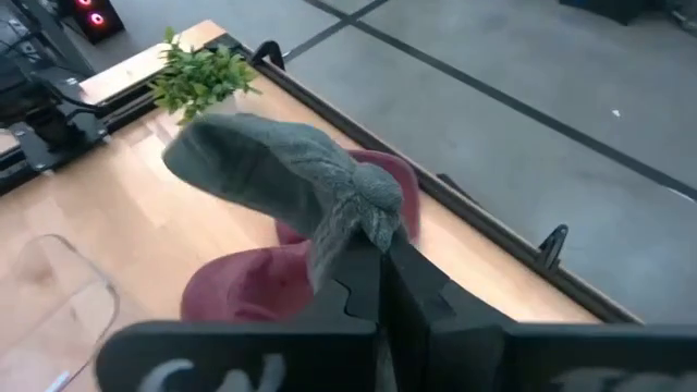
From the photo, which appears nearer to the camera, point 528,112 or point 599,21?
point 528,112

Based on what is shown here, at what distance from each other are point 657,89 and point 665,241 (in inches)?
37.36

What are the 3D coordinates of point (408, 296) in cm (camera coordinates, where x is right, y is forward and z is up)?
(1.3, 7.1, -2.1)

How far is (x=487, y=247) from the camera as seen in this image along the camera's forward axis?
0.500 metres

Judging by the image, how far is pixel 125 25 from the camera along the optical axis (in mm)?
2402

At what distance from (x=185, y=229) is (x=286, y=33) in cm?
203.8

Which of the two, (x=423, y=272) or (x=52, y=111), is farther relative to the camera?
(x=52, y=111)

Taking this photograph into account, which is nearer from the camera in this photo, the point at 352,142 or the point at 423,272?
the point at 423,272

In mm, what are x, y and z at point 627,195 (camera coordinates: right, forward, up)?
(1202, 1489, -7)

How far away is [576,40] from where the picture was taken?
82.15 inches

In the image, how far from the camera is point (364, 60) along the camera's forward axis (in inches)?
81.35

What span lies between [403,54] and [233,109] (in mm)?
1692

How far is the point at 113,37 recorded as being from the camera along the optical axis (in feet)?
7.645

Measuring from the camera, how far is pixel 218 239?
52.7cm

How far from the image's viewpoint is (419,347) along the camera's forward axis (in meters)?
0.068

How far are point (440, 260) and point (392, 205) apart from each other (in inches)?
16.37

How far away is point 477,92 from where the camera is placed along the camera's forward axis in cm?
187.7
